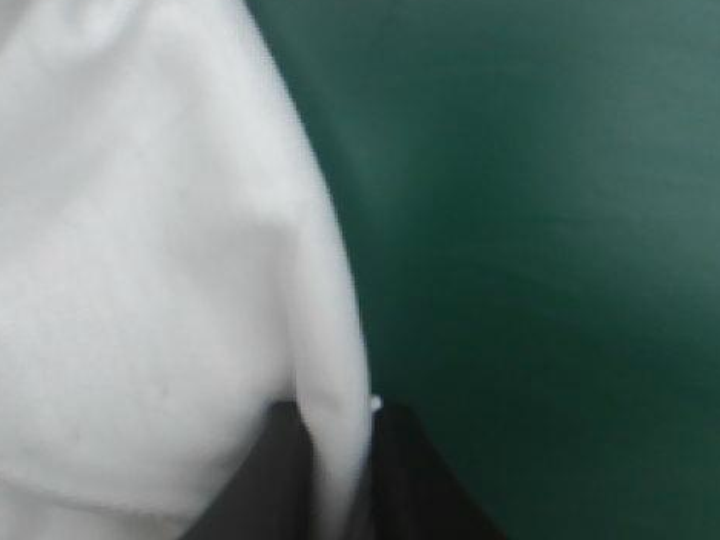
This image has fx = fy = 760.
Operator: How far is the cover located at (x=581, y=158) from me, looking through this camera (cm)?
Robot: The depth is 10.5 cm.
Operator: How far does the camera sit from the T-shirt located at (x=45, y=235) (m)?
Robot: Close to 0.112 m.
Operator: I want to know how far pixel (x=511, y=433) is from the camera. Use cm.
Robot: Pixel (x=511, y=433) sits about 12.0 cm away.
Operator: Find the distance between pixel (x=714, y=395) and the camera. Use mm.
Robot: Looks like 114 mm.
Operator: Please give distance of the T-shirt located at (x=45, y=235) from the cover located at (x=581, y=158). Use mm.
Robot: About 78 mm.
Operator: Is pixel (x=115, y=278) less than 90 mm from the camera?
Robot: Nope
